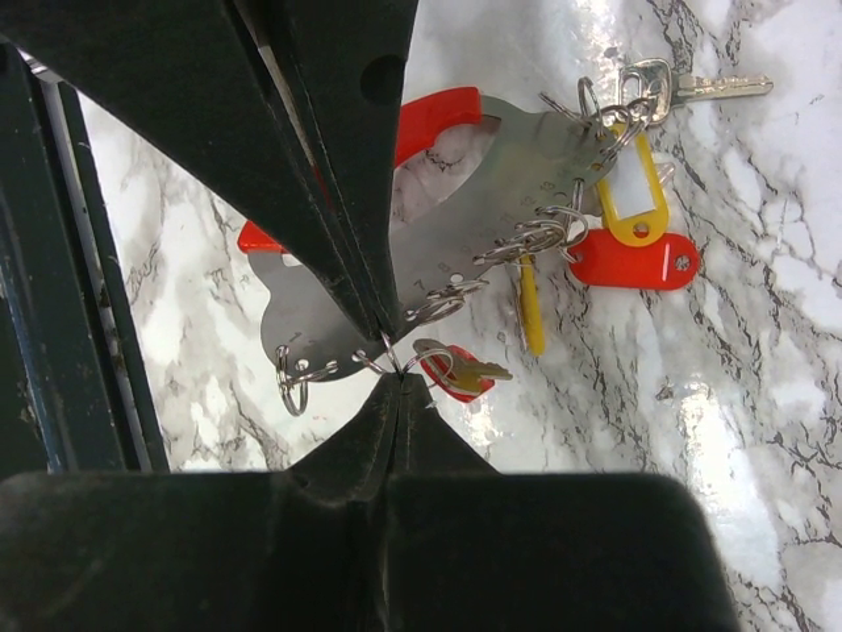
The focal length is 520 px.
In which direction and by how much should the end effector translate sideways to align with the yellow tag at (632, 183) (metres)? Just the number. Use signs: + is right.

0.087

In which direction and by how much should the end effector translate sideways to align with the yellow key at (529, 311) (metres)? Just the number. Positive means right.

0.050

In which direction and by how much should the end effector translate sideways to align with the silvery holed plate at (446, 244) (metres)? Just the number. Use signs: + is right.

0.013

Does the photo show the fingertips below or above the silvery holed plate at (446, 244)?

below

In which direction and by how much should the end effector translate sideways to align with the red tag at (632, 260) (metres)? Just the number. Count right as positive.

0.087

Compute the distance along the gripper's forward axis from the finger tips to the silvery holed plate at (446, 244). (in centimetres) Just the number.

4.3

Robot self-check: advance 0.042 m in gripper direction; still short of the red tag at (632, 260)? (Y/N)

Y

